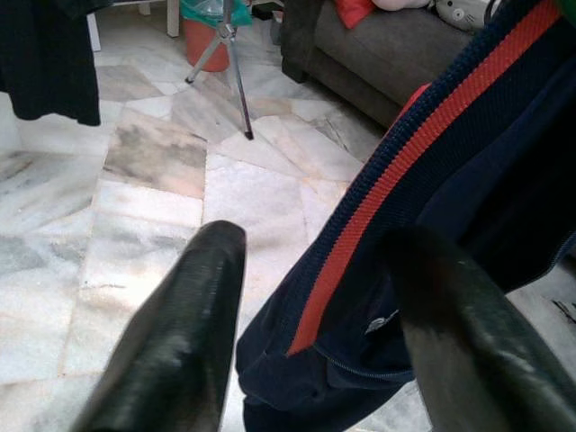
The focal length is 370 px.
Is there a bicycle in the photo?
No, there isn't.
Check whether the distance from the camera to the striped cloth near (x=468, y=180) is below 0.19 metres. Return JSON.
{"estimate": true}
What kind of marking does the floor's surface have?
The floor has a veined, marble-like pattern.
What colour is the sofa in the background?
The sofa is dark grey.
